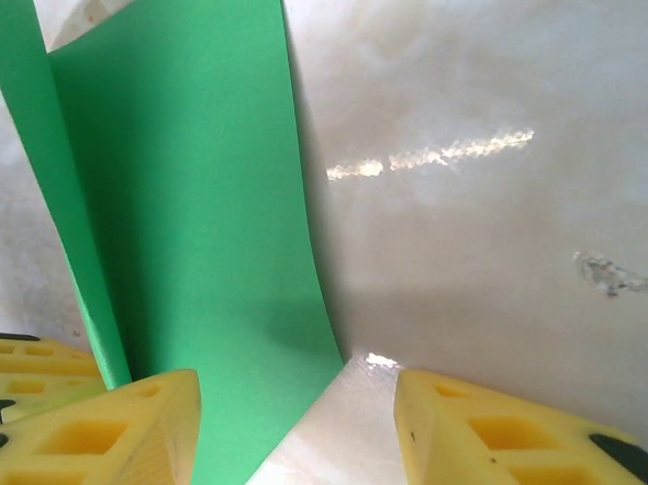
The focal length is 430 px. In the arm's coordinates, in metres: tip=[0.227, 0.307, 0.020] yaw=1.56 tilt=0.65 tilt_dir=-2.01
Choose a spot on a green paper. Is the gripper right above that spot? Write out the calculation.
Green paper: pixel (156, 123)
Where the gripper would land: (328, 365)
Gap right in the image ≈ -0.056 m
Gap up in the image ≈ 0.057 m
Image right, in the arm's axes = (cos(yaw), sin(yaw)) = (cos(1.56), sin(1.56)) = (0.011, 1.000)
Image up, in the arm's axes = (-sin(yaw), cos(yaw)) = (-1.000, 0.011)
Move = gap right · image right + gap up · image up = -0.056 · (0.011, 1.000) + 0.057 · (-1.000, 0.011) = (-0.058, -0.055) m
Target = tip + move = (0.227, 0.307) + (-0.058, -0.055) = (0.169, 0.252) m
Length of the move = √((-0.058)² + (-0.055)²) = 0.080 m
Lined up (within 0.02 m)? 0.080 ≥ 0.02, so no
